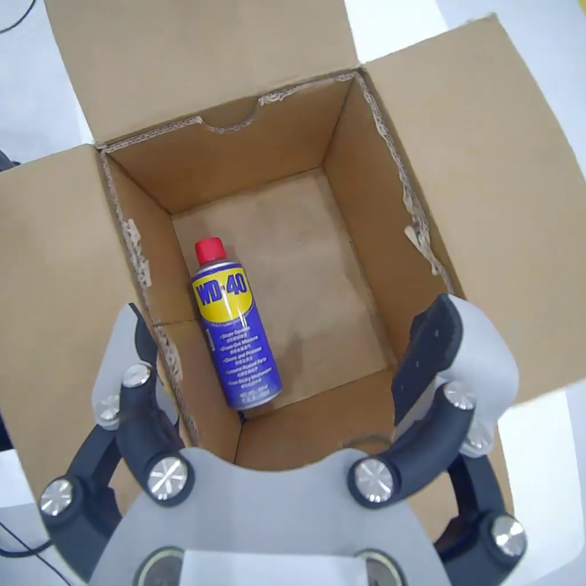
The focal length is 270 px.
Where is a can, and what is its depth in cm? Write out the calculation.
Position in the image: (231, 320)
Edge pixels: (203, 240), (259, 405)
Apparent size = sqrt((259 - 203)^2 + (405 - 240)^2) = 174 px
Actual size: about 19.4 cm
Depth = focal length * actual size / apparent size = 270 * 19.4 / 174 = 30.1 cm
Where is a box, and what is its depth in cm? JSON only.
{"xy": [469, 199], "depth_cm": 20.8}
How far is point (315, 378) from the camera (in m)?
0.355
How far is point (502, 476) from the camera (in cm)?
20.2
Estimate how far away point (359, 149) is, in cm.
26.5
